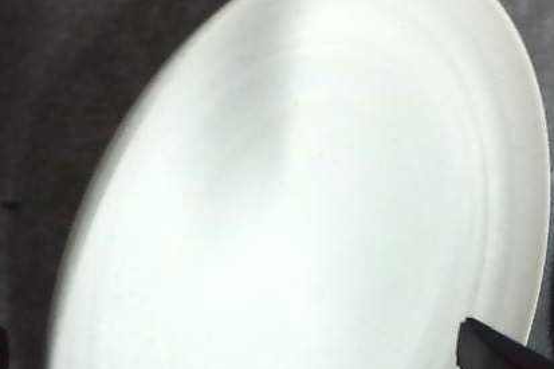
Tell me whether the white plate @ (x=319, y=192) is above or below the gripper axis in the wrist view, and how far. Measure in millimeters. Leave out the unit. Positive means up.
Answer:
+5
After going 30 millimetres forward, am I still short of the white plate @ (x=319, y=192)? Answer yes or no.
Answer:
yes
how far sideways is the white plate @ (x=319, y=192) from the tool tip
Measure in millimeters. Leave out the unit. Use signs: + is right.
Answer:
+25
